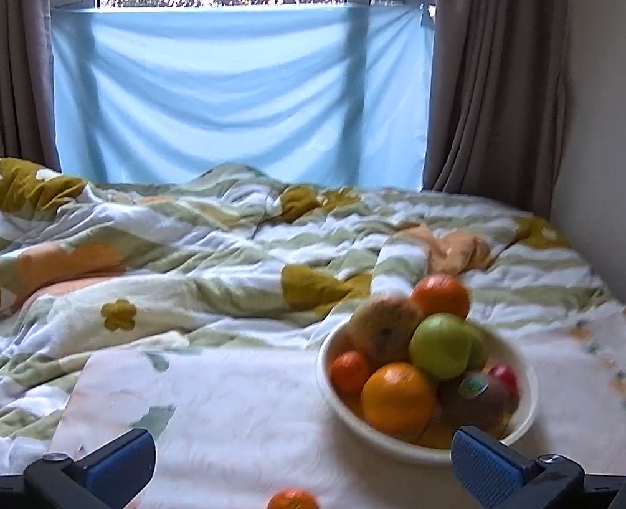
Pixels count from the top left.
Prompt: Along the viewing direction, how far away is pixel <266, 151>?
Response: 1.57 m

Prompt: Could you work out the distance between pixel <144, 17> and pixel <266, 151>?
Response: 0.64 m

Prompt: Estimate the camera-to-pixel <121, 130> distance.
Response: 1.48 m

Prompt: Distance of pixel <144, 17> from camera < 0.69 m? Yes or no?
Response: no

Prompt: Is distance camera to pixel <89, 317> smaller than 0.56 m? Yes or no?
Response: no

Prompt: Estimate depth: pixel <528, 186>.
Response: 1.50 m

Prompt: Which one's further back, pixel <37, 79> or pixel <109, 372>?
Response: pixel <37, 79>

